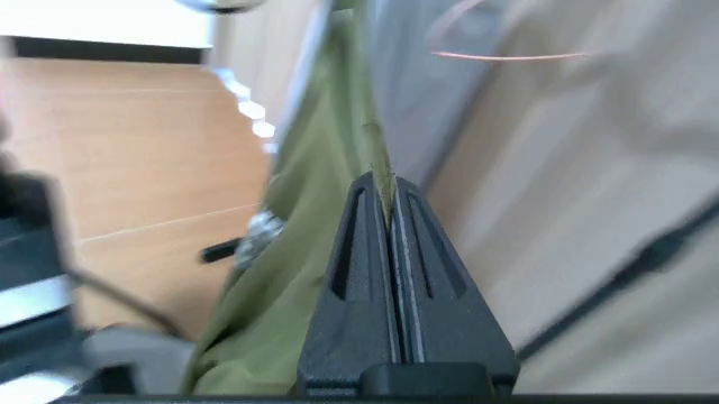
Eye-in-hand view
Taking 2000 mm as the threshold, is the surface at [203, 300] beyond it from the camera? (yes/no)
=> No
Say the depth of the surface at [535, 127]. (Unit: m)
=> It's roughly 0.650 m from the lens.
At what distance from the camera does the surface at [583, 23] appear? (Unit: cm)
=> Close to 54.8 cm.
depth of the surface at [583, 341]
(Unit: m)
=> The surface at [583, 341] sits about 0.718 m away.
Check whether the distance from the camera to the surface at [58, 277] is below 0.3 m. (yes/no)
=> No
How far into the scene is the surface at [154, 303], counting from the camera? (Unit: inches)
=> The surface at [154, 303] sits about 36.8 in away.
